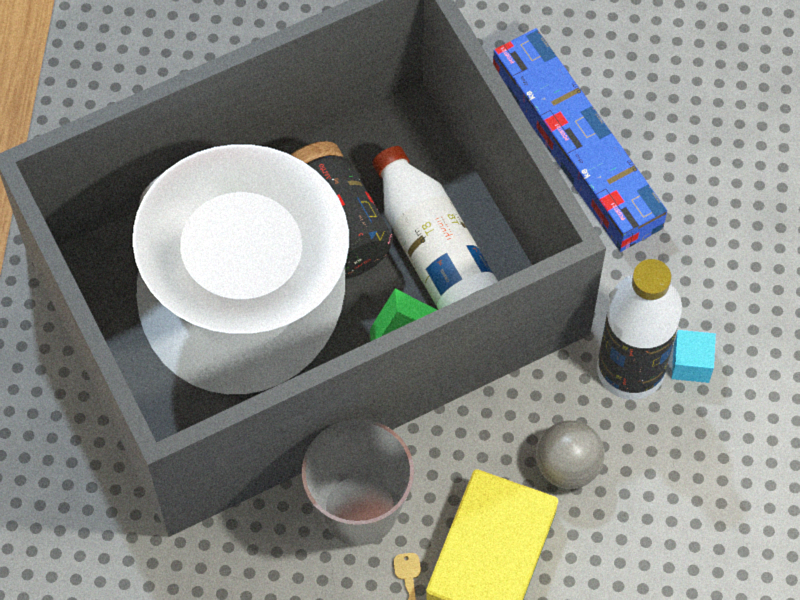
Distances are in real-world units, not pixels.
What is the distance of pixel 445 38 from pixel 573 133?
0.155 meters

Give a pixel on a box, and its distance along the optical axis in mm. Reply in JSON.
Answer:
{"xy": [579, 140], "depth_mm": 2001}

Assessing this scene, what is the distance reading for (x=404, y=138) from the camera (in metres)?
2.042

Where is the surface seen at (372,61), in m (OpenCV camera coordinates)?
(-0.024, -0.208, 1.987)

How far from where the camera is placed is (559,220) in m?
1.849

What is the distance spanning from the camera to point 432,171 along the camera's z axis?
202.8cm

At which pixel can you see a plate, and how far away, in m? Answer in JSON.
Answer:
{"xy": [241, 239], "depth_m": 1.871}

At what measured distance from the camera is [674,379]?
6.385 feet

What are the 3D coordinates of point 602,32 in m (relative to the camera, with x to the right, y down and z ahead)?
(0.186, -0.245, 2.091)

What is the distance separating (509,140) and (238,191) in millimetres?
229

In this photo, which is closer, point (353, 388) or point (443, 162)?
point (353, 388)

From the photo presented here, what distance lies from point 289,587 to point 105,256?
13.53 inches

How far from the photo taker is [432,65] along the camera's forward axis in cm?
200.8

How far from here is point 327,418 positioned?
1832 mm

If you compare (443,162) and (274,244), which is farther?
(443,162)

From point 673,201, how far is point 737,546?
32.3cm

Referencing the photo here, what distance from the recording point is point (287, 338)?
193.1cm

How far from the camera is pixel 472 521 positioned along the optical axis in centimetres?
186.0
